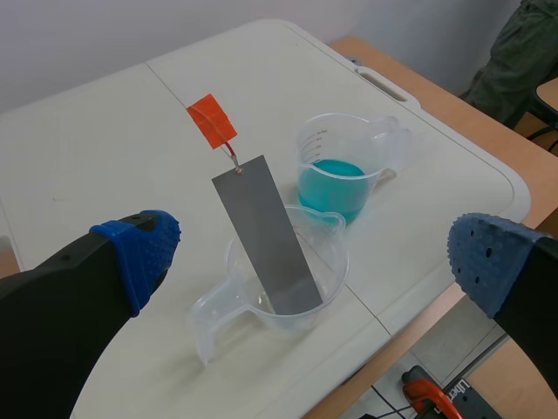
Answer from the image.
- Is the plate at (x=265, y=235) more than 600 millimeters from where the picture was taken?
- No.
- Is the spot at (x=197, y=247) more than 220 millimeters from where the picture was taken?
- Yes.
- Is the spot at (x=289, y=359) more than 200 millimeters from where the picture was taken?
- Yes.
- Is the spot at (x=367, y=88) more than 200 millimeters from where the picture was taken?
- Yes.
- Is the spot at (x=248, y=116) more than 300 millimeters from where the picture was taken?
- Yes.
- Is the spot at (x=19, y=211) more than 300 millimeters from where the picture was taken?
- Yes.
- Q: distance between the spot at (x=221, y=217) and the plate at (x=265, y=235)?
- Around 119 millimeters, point to point.
